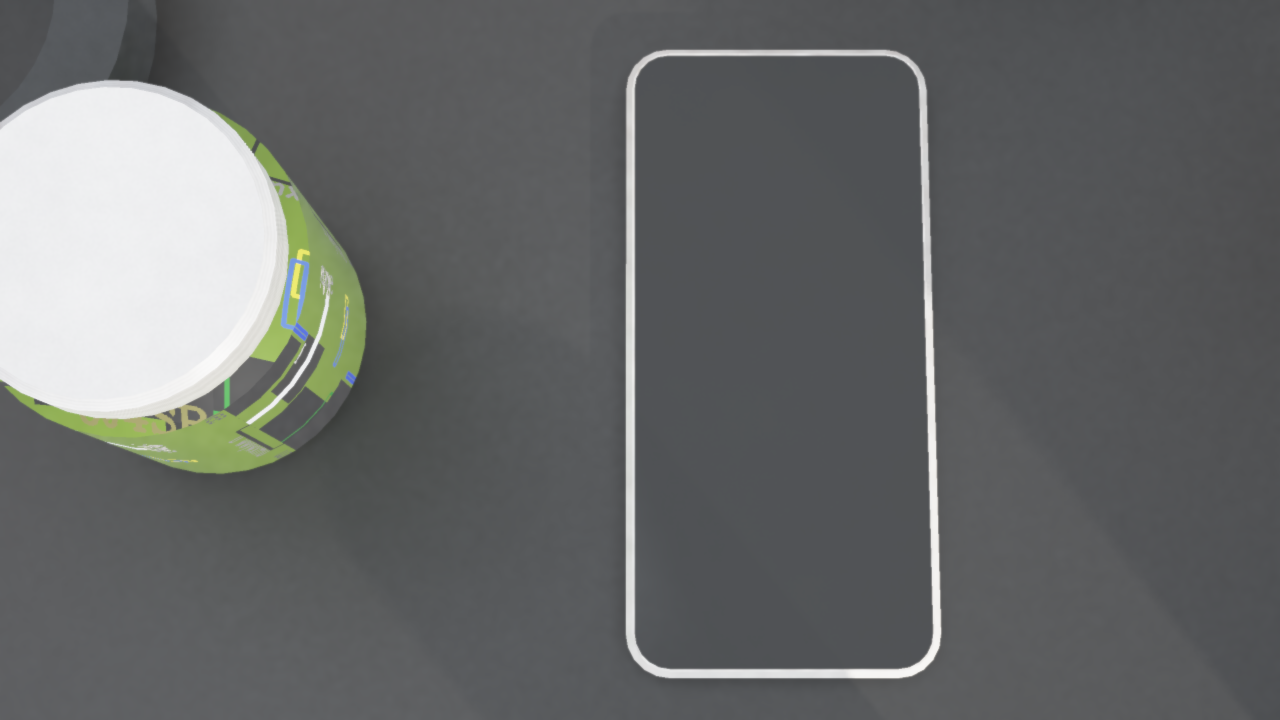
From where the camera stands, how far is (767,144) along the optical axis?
1.409 feet

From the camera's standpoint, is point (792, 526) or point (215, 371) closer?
point (215, 371)

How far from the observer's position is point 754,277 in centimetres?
42.4

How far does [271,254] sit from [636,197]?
118 millimetres

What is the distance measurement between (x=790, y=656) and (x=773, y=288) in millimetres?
87

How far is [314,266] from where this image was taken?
1.174 ft

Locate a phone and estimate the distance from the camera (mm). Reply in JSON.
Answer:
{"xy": [779, 366], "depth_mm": 421}

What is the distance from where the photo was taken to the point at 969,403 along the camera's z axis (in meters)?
0.428

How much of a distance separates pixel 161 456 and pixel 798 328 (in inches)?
5.86

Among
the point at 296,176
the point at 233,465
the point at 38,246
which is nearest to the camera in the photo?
the point at 38,246

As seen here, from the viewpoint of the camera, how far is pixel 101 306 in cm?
33.0

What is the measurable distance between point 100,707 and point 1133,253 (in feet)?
0.885

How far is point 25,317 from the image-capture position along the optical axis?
1.083ft

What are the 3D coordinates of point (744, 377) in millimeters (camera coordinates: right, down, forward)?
(25, 4, 420)

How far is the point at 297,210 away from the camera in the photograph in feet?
1.158

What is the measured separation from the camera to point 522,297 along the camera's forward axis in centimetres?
43.2

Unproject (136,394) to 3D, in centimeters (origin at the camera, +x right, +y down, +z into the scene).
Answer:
(-9.3, 0.6, 32.8)

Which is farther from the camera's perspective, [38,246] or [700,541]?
[700,541]
